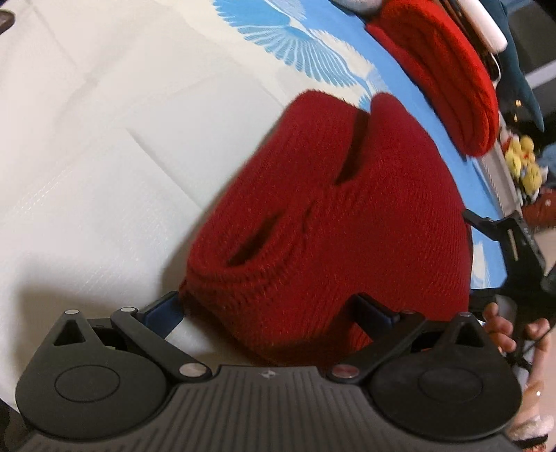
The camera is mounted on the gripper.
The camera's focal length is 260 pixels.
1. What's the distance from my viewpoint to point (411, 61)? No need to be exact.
From the lens, point (411, 61) is about 544 mm away.
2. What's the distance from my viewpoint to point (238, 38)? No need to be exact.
From the lens, point (238, 38) is about 230 mm away.
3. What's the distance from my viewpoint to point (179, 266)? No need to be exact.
From the lens, point (179, 266) is about 146 mm away.
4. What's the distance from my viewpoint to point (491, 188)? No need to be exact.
From the lens, point (491, 188) is about 914 mm away.
